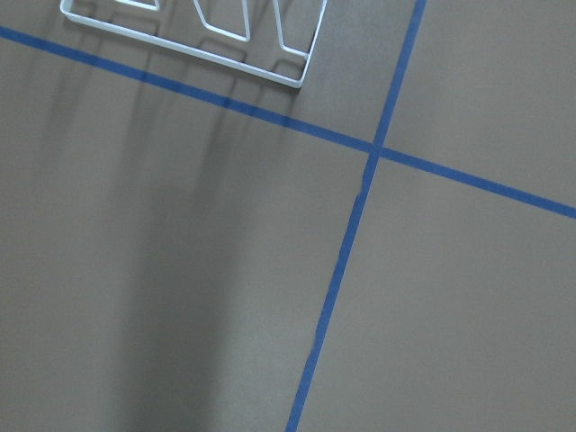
Depth to the spot at <559, 22>, please. Use metres. Answer in a sentence. -> It's about 0.404 m away.
Depth estimate for the spot at <429, 43>, please. Use metres. Tell me briefly. -> Maybe 0.399 m.
how far is it the spot at <234, 167> to the spot at <429, 43>
Use metres. Answer in a sentence. -> My estimate is 0.222 m.
What's the distance to the spot at <95, 42> from the camera position in metres? Answer in a sentence. -> The camera is 0.387 m from the spot at <95, 42>.
